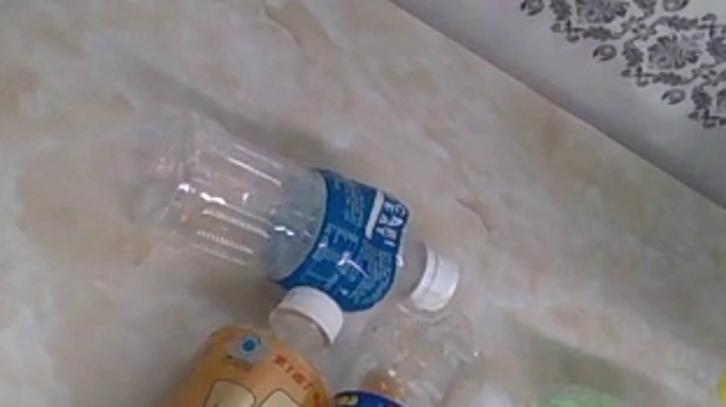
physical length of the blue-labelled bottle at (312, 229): 6.6 inches.
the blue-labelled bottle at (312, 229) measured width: 2.2 inches.
